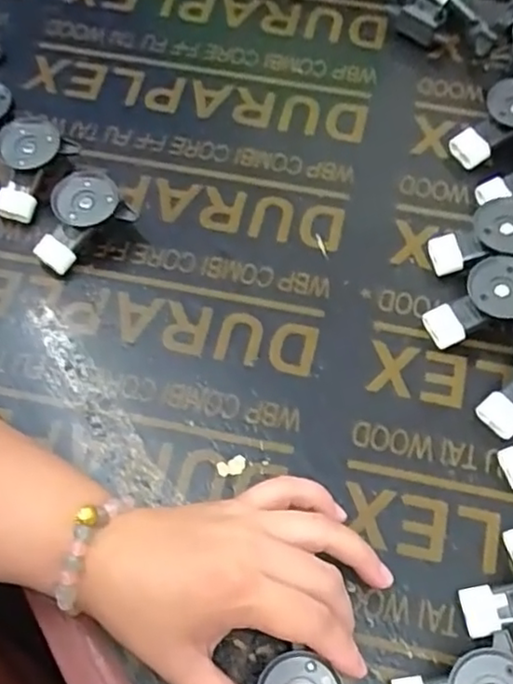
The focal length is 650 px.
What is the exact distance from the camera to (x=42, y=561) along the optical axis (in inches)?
11.67

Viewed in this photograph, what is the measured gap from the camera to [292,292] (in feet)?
1.46

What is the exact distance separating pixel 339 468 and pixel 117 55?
374mm

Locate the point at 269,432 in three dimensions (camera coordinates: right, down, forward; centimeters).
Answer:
(0.8, 5.7, 39.4)

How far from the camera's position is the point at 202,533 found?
29.5 centimetres

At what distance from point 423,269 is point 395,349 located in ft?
0.22

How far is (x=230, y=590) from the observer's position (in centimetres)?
26.9

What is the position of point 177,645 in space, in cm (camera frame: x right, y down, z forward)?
(-3.6, 14.0, 27.8)

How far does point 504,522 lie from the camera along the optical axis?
36.6 cm

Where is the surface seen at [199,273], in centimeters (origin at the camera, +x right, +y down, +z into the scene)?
(-3.9, -4.3, 45.2)

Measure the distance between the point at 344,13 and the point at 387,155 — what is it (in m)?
0.14

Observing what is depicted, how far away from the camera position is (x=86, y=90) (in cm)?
53.2

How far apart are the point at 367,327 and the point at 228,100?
0.710ft

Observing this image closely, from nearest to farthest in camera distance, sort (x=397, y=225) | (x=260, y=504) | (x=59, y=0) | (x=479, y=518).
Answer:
1. (x=260, y=504)
2. (x=479, y=518)
3. (x=397, y=225)
4. (x=59, y=0)

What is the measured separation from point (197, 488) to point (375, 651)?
0.446 feet

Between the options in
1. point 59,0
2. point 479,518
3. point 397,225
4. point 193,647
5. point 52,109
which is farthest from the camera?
point 59,0

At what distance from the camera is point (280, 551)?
295mm

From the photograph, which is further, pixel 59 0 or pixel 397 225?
pixel 59 0

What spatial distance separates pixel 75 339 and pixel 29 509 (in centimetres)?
14.6

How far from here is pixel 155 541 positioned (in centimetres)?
29.5

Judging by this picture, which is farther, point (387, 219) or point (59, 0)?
point (59, 0)

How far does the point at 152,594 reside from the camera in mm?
280

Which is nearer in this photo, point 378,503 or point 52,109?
point 378,503
